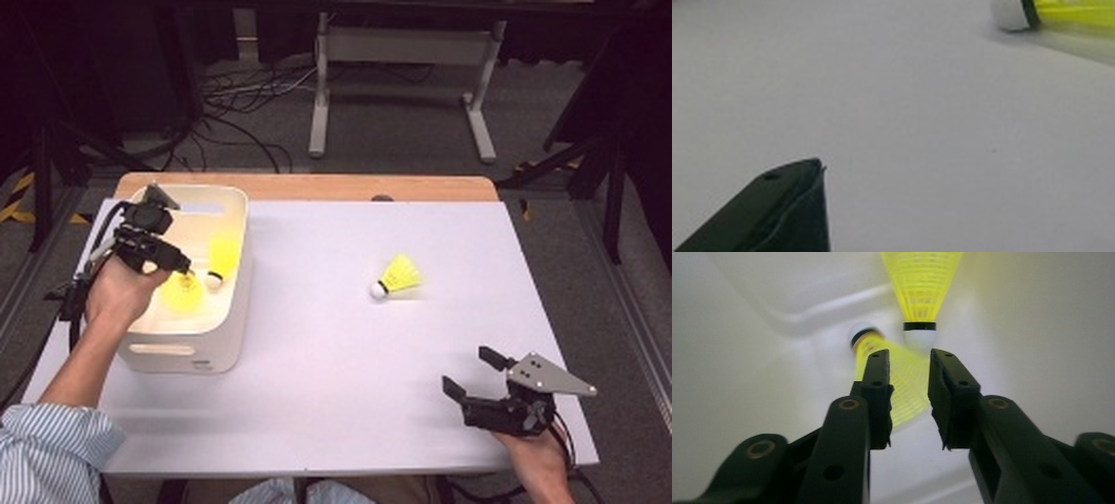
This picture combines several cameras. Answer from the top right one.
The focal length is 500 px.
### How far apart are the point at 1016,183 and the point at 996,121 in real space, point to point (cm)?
~3.8 cm

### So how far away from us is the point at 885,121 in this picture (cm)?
~22.0 cm

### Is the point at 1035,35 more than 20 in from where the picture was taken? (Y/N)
N

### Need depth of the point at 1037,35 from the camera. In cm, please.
~26.0 cm

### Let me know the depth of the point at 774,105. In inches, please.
~9.6 in

